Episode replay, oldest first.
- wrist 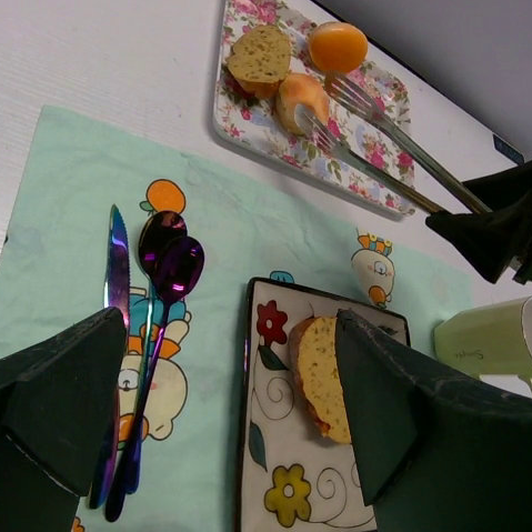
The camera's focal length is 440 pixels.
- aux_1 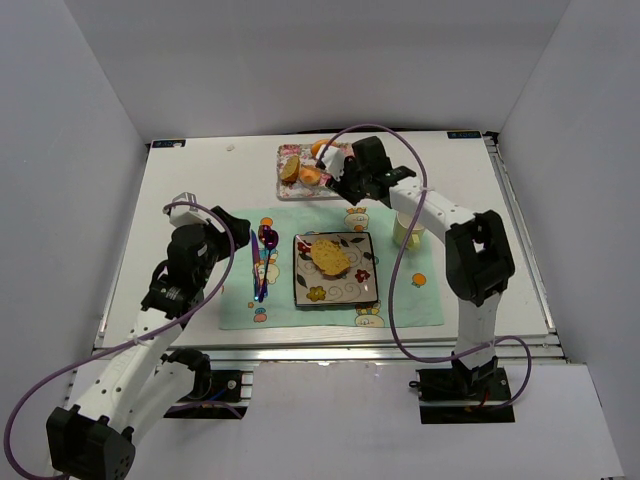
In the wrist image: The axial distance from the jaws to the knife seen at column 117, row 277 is 0.124 meters.
